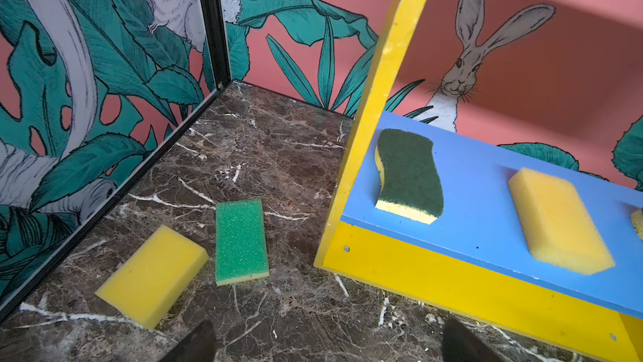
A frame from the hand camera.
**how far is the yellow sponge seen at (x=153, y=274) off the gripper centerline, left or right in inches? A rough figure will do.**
left: 8 inches

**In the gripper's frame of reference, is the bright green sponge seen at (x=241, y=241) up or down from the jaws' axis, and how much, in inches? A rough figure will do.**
down: 5 inches

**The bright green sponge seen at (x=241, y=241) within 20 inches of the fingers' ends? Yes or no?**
yes

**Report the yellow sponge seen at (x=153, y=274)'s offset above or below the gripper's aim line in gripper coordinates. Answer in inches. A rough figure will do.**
down: 5 inches

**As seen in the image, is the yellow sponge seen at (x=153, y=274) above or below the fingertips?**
above

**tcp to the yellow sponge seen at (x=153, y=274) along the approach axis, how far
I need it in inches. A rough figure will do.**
7 inches

